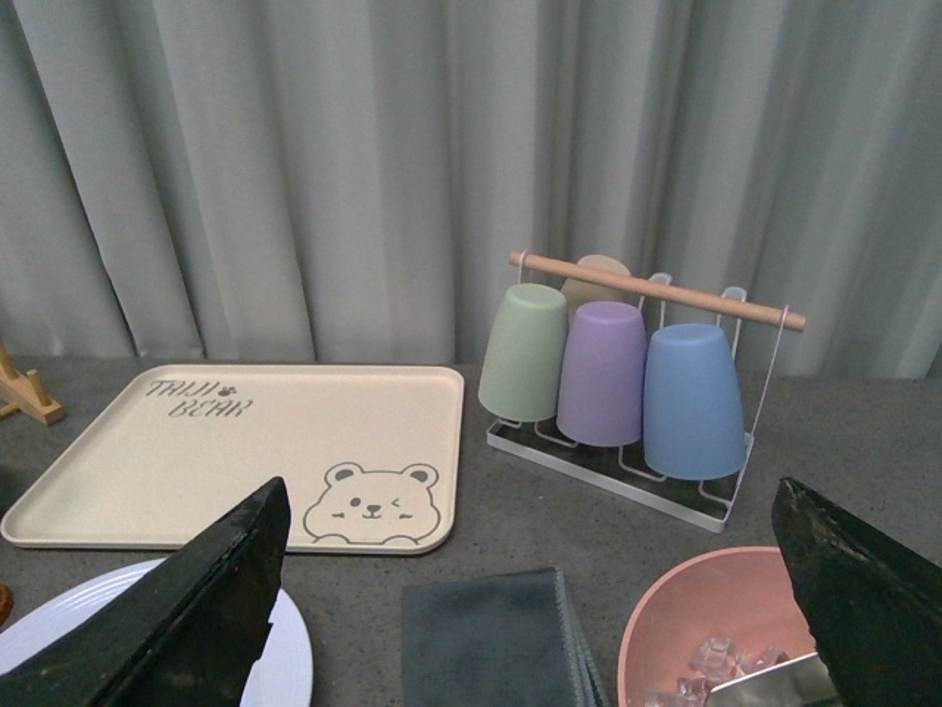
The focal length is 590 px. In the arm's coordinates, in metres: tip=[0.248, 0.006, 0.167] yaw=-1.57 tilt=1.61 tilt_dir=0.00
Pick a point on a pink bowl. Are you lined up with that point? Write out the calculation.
Pink bowl: pixel (705, 626)
Where the gripper would land if lowered vertically: below the picture
Offset right in the picture: about 0.125 m
Offset up in the picture: about 0.156 m
Picture right, in the arm's axes = (cos(yaw), sin(yaw)) = (cos(-1.57), sin(-1.57)) = (0.001, -1.000)
Picture up, in the arm's axes = (-sin(yaw), cos(yaw)) = (1.000, 0.001)
Move = offset right * picture right + offset up * picture up = 0.125 * (0.001, -1.000) + 0.156 * (1.000, 0.001) = (0.156, -0.125) m
Goal = tip + move = (0.248, 0.006) + (0.156, -0.125) = (0.404, -0.119) m
Length of the move = sqrt(0.156^2 + (-0.125)^2) = 0.200 m
Lined up (within 0.02 m)? 0.200 >= 0.02, so no
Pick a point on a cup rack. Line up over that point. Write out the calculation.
Cup rack: pixel (660, 290)
Where the gripper would land if lowered vertically: below the picture
Offset right in the picture: about 0.146 m
Offset up in the picture: about 0.382 m
Picture right, in the arm's axes = (cos(yaw), sin(yaw)) = (cos(-1.57), sin(-1.57)) = (0.001, -1.000)
Picture up, in the arm's axes = (-sin(yaw), cos(yaw)) = (1.000, 0.001)
Move = offset right * picture right + offset up * picture up = 0.146 * (0.001, -1.000) + 0.382 * (1.000, 0.001) = (0.382, -0.146) m
Goal = tip + move = (0.248, 0.006) + (0.382, -0.146) = (0.630, -0.140) m
Length of the move = sqrt(0.382^2 + (-0.146)^2) = 0.409 m
Lined up before the move (within 0.02 m)? 0.409 >= 0.02, so no
